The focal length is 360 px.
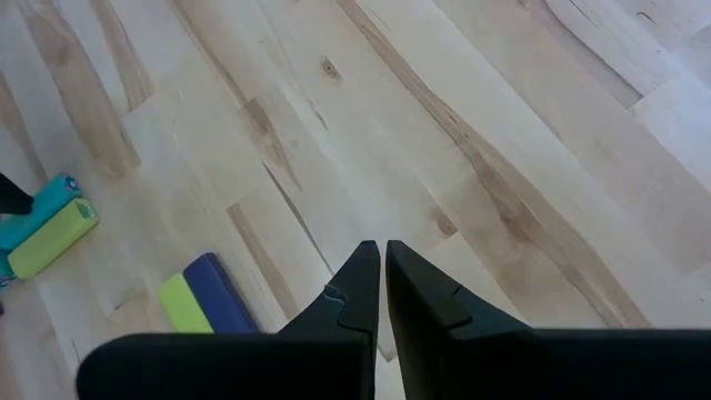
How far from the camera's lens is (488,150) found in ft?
0.801

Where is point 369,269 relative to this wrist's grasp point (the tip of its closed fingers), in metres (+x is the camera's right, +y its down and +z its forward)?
(-0.007, -0.002, -0.025)

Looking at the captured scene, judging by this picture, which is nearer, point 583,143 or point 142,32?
point 583,143

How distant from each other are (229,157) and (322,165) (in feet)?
0.255

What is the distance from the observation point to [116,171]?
30.7cm

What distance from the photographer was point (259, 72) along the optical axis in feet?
0.960

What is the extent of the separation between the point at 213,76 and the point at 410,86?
164mm

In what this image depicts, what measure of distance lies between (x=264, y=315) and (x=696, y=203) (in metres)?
0.283

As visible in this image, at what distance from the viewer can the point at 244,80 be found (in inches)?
11.60

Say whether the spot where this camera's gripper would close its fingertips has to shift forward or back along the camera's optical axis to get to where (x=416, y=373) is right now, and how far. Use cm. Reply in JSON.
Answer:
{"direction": "back", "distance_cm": 3.2}

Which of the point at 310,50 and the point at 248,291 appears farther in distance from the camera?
the point at 310,50

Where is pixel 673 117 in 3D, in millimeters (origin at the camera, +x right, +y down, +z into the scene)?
(200, -50, 223)

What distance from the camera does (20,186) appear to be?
0.327m

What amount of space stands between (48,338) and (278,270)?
20.8 cm

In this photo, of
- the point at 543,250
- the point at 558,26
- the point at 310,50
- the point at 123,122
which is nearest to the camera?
the point at 543,250

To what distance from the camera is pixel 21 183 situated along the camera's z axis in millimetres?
327

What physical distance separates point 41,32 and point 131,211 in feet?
0.730

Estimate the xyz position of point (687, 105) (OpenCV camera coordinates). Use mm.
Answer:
(208, -58, 223)

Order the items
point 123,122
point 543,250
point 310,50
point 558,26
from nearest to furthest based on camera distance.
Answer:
point 543,250
point 558,26
point 310,50
point 123,122

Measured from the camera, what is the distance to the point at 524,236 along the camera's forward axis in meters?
0.231

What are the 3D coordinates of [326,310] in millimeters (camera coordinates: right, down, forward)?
(-5, 20, 65)

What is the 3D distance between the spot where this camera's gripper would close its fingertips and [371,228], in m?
0.143

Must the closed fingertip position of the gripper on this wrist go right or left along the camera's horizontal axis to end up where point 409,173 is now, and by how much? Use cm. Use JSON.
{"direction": "right", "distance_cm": 2.9}

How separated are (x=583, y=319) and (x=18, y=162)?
0.477 m

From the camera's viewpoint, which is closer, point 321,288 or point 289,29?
point 321,288

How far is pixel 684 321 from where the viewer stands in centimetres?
20.5

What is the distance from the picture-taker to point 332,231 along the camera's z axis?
0.846 feet
